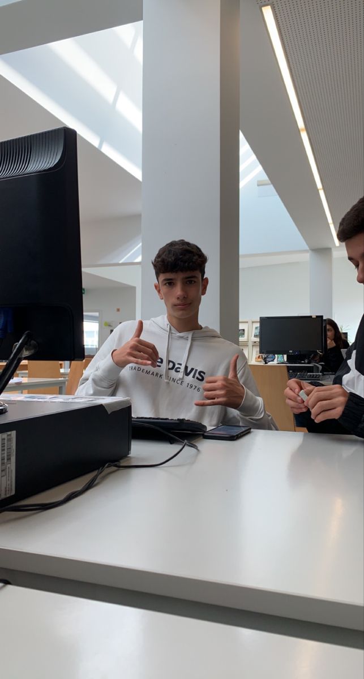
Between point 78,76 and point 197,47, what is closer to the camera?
point 197,47

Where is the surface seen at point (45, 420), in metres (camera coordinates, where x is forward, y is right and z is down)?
(0.63, -0.18, 0.11)

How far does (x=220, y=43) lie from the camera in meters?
2.15

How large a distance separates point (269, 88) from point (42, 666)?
13.0 feet

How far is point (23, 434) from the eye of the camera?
589 millimetres

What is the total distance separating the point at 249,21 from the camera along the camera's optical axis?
2846 mm

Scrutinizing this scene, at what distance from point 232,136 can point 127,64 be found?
3036 millimetres

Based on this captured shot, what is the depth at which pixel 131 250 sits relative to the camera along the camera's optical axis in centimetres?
757

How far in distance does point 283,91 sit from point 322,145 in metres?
1.04

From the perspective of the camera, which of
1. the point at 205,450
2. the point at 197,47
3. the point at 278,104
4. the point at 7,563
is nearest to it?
the point at 7,563

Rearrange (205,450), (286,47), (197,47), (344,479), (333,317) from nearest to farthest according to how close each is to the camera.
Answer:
(344,479)
(205,450)
(197,47)
(286,47)
(333,317)

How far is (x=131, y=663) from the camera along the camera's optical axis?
33cm

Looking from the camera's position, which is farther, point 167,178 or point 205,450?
point 167,178

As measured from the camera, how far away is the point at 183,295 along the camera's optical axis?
5.04ft

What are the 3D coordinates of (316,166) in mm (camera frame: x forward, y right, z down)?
(5000, 1438, -1846)

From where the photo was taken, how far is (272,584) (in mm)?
388

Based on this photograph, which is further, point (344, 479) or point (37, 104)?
point (37, 104)

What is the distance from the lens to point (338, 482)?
0.69m

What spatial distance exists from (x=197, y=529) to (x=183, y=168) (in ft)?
6.37

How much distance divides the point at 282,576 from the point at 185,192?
197 centimetres

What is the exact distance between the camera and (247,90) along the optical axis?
3.61m

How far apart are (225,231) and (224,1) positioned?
3.62ft

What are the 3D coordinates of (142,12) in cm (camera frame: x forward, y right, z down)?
(248, -21, -173)
